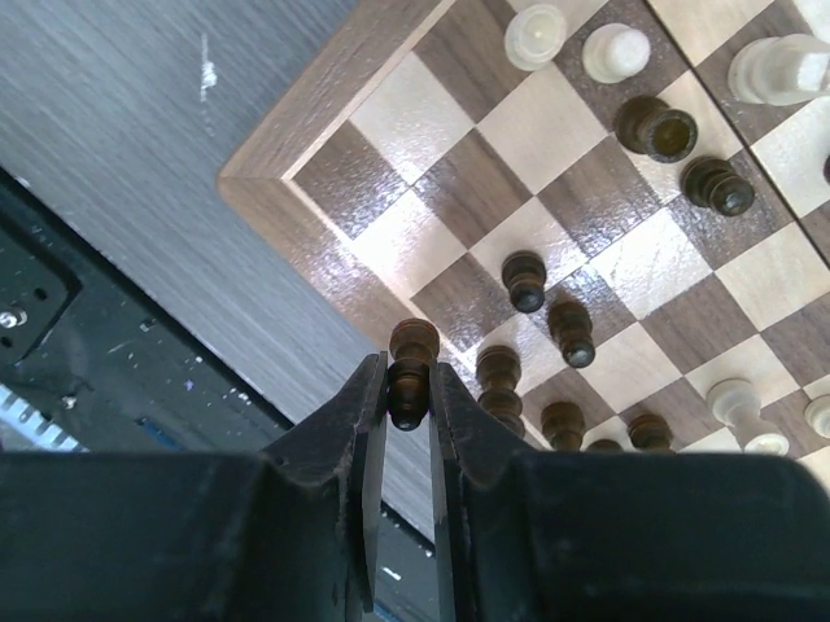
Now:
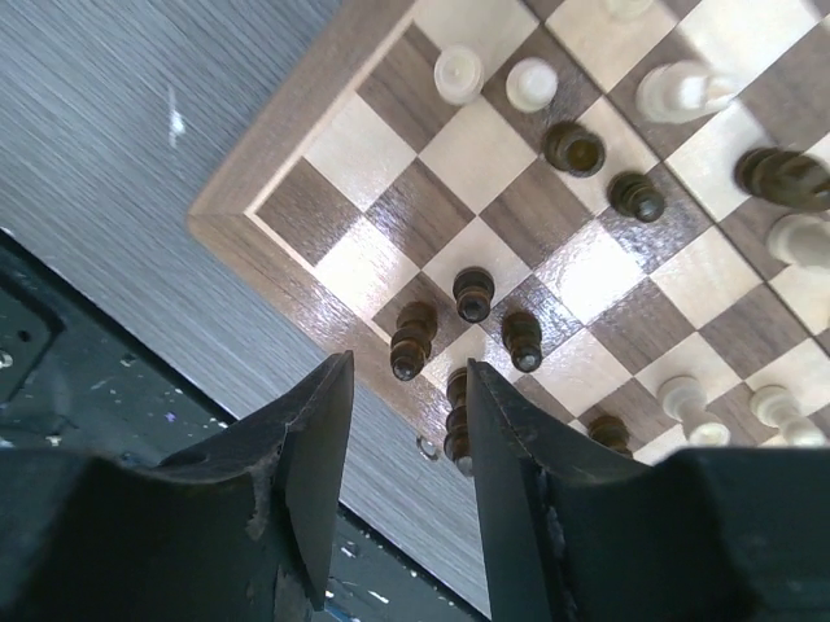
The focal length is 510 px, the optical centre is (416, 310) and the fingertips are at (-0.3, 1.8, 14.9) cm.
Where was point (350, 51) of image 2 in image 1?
[411, 4]
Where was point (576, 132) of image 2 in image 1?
[664, 111]
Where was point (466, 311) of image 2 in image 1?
[519, 300]
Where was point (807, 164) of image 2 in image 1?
out of view
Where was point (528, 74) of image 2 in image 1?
[618, 40]
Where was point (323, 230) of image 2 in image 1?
[365, 201]
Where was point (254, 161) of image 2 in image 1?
[295, 122]
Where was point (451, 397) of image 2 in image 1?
[482, 378]
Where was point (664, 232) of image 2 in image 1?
[737, 225]
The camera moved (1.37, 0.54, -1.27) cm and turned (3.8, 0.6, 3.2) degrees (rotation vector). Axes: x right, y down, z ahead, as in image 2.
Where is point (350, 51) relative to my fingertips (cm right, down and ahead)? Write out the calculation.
Same point in image 1: (411, 4)
Lens distortion: small
With the camera's turn undone = (411, 4) rotated by (-3.8, -0.6, -3.2) degrees = (390, 49)
Shift in x = 390 − 350 = 40 px
Pixels from centre = 390 − 416 = -26 px
Depth = (focal length × move right − pixels from centre × move ahead) ÷ shift = (510 × 1.37 − (-26) × (-1.27)) ÷ 40 = (698.7 − 33.02) ÷ 40 = 665.68 ÷ 40 = 16.6 cm
Right of the camera = (x − centre x) × depth ÷ focal length = (350 − 416) × 16.6 ÷ 510 = -2.1 cm
Down from the camera = (y − centre y) × depth ÷ focal length = (51 − 310) × 16.6 ÷ 510 = -8.4 cm
Offset = (right, down, depth) − fingertips = (-2.1, -8.4, 16.6) − (-0.3, 1.8, 14.9) = (-1.8, -10.2, 1.7) cm
If I closed now, would that point be between the fingertips? no
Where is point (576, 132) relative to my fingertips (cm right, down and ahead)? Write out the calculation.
Same point in image 1: (664, 111)
Lens distortion: small
With the camera's turn undone = (664, 111) rotated by (-3.8, -0.6, -3.2) degrees = (641, 137)
Shift in x = 641 − 576 = 65 px
Pixels from centre = 641 − 416 = 225 px
Depth = (focal length × move right − pixels from centre × move ahead) ÷ shift = (510 × 1.37 − 225 × (-1.27)) ÷ 65 = (698.7 − (-285.75)) ÷ 65 = 984.45 ÷ 65 = 15.1 cm
Right of the camera = (x − centre x) × depth ÷ focal length = (576 − 416) × 15.1 ÷ 510 = 4.7 cm
Down from the camera = (y − centre y) × depth ÷ focal length = (132 − 310) × 15.1 ÷ 510 = -5.3 cm
Offset = (right, down, depth) − fingertips = (4.7, -5.3, 15.1) − (-0.3, 1.8, 14.9) = (5.0, -7.1, 0.2) cm
If I closed now, would that point be between the fingertips? no
